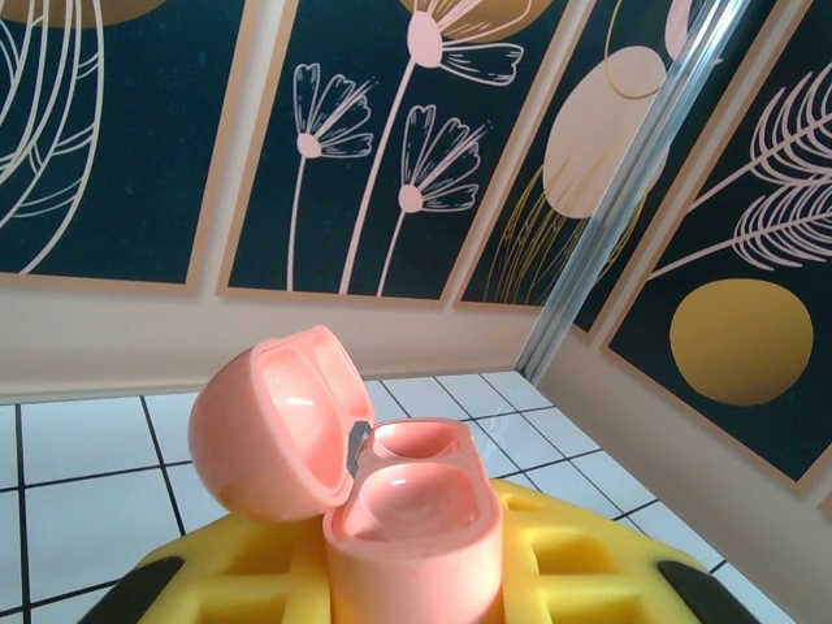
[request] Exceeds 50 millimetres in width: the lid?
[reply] No.
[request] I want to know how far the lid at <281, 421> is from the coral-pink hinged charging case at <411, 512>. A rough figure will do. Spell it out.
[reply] Twenty-two millimetres.
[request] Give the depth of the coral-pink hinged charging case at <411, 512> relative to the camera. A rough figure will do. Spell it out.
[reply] Seventy millimetres.
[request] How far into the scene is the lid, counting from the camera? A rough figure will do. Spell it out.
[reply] Sixty-four millimetres.
